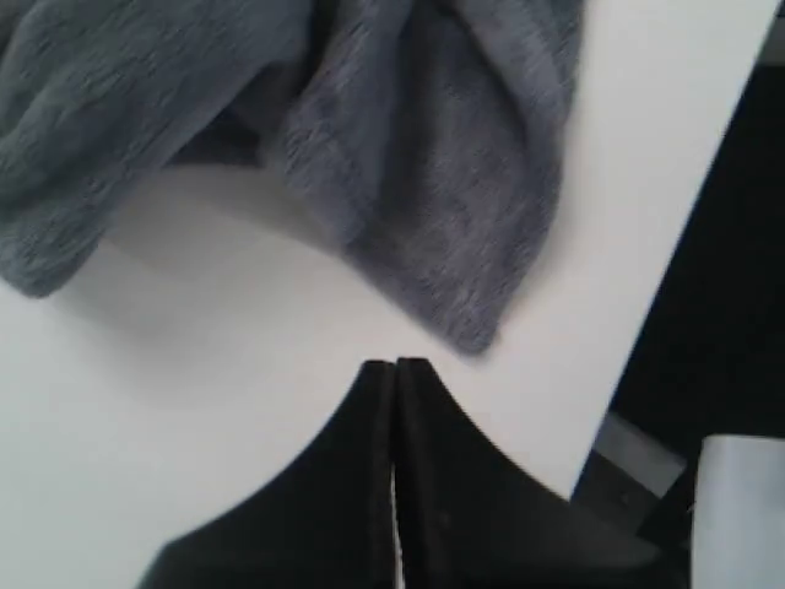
The distance separating the towel at (x=405, y=147) from the fingertips is 0.147 meters.
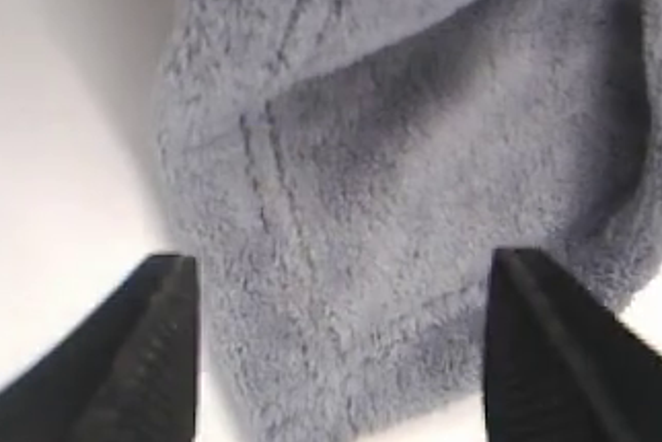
The distance separating the towel at (x=443, y=101) from the fingertips is 0.086 meters.
